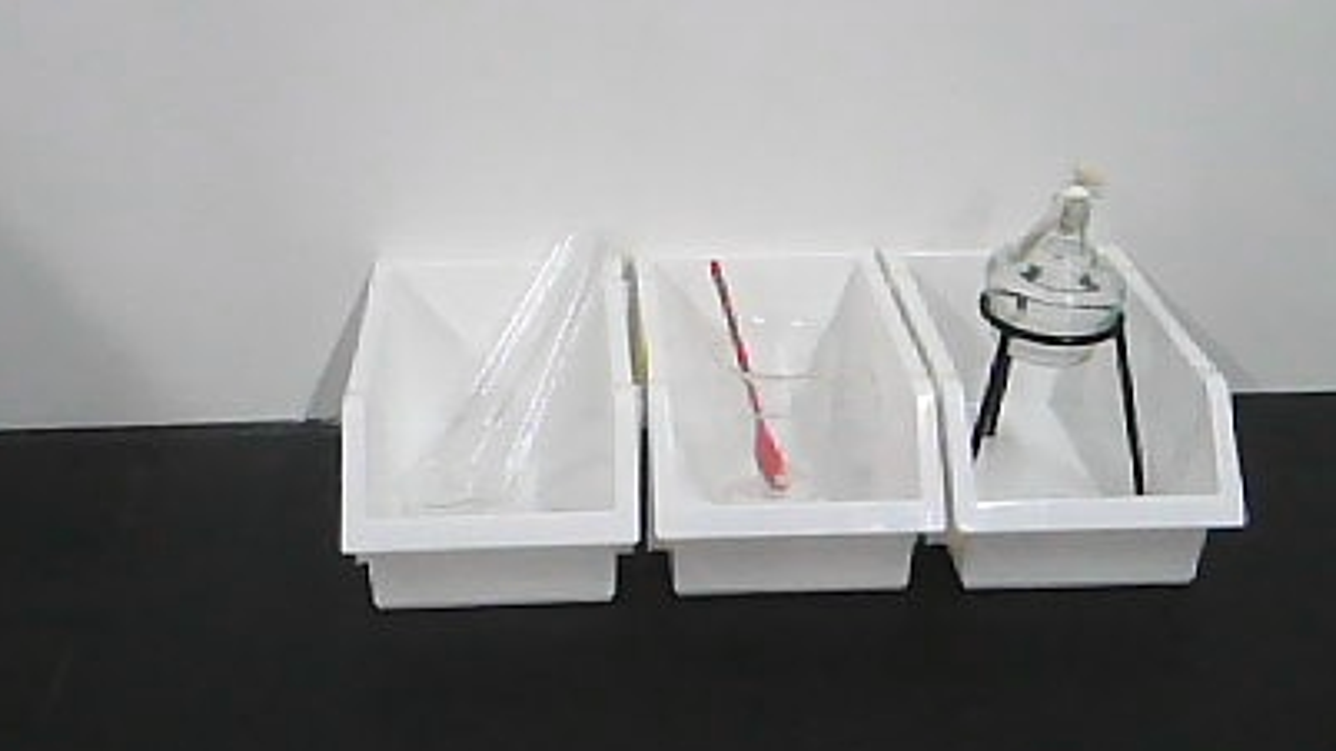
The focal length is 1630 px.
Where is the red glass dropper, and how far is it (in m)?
(769, 453), 0.985 m
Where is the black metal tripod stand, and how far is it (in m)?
(1002, 340), 1.036 m
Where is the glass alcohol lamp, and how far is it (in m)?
(1058, 260), 0.904 m
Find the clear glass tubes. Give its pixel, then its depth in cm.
(480, 446), 99.7 cm
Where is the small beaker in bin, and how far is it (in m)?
(785, 410), 1.013 m
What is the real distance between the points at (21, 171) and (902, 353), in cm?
54.1
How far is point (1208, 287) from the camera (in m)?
1.072
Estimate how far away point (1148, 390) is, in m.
0.954
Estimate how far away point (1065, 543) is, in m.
0.879
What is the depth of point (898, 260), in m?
1.032
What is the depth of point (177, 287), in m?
1.024
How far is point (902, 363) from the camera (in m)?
0.919
